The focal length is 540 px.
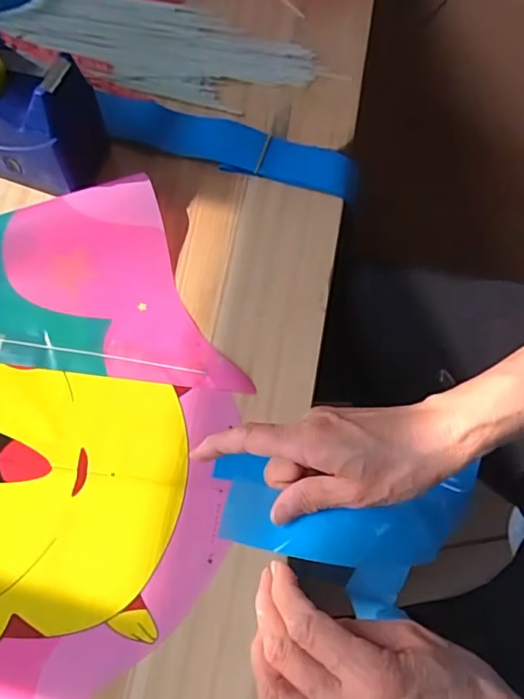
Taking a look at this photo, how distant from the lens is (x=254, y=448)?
31.5 centimetres

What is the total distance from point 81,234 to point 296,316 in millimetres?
189

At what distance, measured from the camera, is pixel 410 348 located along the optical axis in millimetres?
454

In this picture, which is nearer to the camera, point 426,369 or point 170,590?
point 170,590

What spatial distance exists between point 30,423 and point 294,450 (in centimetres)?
21.2

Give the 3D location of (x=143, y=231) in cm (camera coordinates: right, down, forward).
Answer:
(-10.0, -9.4, 45.3)

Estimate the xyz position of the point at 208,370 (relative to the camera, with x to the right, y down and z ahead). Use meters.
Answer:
(-0.043, 0.019, 0.419)

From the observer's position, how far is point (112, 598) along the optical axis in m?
0.343

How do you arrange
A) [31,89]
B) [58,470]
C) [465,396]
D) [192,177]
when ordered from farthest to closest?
1. [192,177]
2. [31,89]
3. [58,470]
4. [465,396]

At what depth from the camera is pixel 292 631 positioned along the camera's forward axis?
0.252m

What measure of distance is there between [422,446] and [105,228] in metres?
0.308

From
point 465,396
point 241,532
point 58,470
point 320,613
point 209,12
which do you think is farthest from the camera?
point 209,12

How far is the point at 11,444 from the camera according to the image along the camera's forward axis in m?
0.382

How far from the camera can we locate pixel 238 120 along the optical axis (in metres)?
0.526

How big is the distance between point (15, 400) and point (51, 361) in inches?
1.59

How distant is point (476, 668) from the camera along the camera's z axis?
25.0 cm

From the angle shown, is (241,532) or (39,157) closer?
(241,532)

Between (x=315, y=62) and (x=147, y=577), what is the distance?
0.499m

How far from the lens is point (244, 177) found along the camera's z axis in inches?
19.75

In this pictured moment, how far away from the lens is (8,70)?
42.2 centimetres

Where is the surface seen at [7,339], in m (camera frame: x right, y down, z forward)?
(-0.203, -0.006, 0.417)

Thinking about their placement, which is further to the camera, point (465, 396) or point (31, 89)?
point (31, 89)

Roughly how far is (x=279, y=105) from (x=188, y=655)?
0.482 meters
